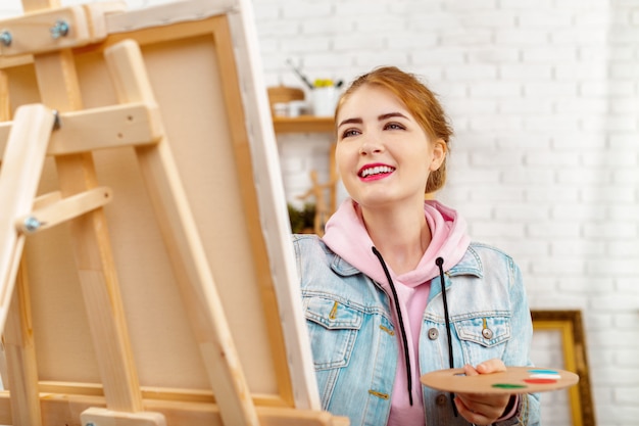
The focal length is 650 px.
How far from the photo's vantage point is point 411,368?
1396mm

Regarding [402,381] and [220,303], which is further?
[402,381]

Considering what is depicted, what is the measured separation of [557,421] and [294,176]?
1746 millimetres

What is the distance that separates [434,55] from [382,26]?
295mm

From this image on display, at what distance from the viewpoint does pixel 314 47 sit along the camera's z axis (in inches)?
128

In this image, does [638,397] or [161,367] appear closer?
[161,367]

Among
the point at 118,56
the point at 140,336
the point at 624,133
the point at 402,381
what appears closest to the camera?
the point at 118,56

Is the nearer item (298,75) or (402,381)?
(402,381)

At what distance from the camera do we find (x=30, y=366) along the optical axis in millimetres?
1027

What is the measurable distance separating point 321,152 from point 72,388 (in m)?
2.38

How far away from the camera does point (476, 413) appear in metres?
1.30

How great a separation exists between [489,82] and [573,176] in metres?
0.61

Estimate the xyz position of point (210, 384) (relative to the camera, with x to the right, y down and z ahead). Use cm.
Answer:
(-15, 24, 92)

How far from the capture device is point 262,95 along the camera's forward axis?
0.83 m

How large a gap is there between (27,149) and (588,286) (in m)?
2.93

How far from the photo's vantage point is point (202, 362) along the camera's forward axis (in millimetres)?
935

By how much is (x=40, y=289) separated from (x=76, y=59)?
0.37 m

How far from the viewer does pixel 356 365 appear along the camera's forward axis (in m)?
1.41

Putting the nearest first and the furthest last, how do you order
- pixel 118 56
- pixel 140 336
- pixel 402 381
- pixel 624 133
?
pixel 118 56, pixel 140 336, pixel 402 381, pixel 624 133

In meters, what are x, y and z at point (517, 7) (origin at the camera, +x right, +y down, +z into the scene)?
(0.96, -0.99, 3.16)

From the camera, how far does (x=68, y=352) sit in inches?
40.5

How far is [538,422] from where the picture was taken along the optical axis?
1448mm

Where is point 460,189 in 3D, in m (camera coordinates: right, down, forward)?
(0.70, -0.12, 3.24)
